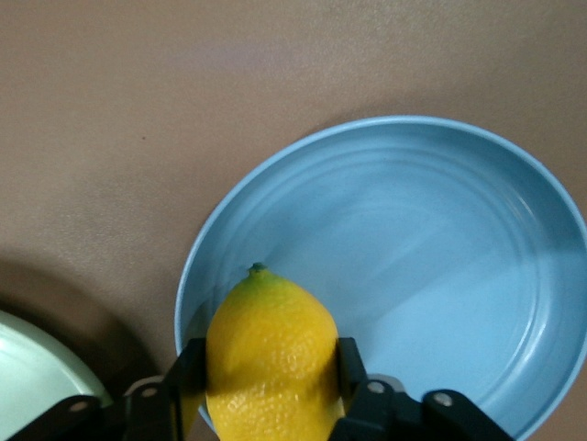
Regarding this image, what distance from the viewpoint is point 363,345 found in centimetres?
18.3

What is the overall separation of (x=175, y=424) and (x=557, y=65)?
0.208m

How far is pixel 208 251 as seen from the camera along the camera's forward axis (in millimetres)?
156

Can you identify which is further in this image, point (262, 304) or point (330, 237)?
point (330, 237)

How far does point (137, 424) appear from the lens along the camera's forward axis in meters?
0.091

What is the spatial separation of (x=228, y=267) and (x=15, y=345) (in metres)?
0.114

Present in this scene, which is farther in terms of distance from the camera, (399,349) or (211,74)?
(399,349)

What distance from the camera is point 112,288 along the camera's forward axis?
0.583 ft

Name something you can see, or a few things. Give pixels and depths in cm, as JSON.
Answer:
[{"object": "blue plate", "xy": [413, 266], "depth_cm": 17.3}, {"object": "yellow lemon", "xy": [271, 359], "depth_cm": 12.8}]

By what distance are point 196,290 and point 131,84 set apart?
9.5 centimetres

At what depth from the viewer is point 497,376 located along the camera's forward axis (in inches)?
7.37

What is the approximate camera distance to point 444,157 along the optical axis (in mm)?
153

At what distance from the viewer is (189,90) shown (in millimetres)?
156

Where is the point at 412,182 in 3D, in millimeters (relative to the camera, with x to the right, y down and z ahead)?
(53, -18, 160)

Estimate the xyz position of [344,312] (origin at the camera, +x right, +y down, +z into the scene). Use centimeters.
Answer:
(2.4, 4.5, 17.8)

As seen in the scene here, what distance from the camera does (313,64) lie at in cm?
15.5

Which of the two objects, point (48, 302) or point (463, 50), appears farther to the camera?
point (48, 302)

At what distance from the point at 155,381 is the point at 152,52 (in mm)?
131
